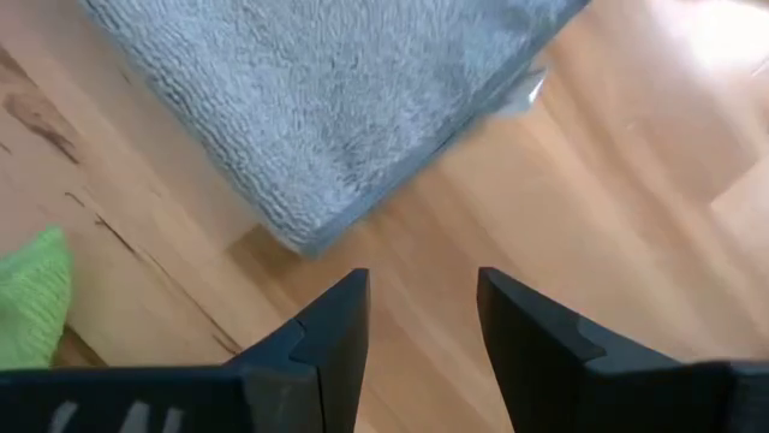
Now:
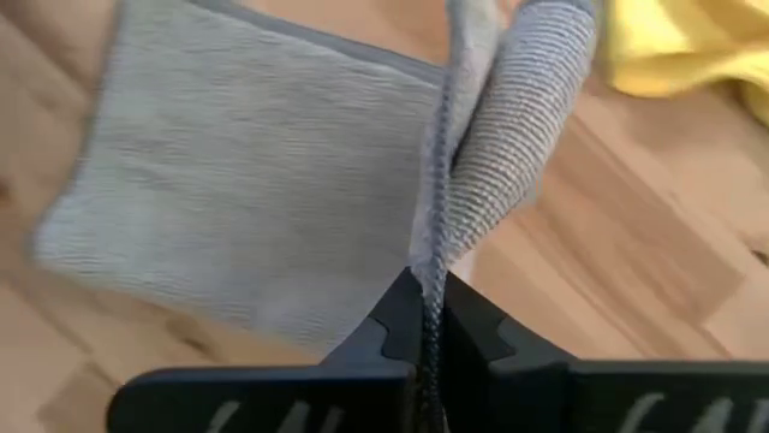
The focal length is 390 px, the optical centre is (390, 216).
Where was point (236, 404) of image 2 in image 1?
on the gripper
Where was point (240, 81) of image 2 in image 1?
out of view
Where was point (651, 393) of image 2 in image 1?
on the gripper
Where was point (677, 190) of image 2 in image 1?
[698, 39]
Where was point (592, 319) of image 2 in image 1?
[589, 178]
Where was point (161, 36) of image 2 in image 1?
out of view
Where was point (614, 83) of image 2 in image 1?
out of view
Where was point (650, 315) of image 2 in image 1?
[656, 183]
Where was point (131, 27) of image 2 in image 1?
out of view
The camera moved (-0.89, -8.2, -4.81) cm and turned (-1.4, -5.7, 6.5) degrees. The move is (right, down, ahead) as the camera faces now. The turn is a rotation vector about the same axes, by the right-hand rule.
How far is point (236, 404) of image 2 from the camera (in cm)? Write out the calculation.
Match in image 1: it moves with the camera, so can't triangulate
Depth by eye ≈ 3.5 cm
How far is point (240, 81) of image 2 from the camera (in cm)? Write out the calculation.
Match in image 1: out of view, so can't triangulate
Depth by eye ≈ 19.2 cm
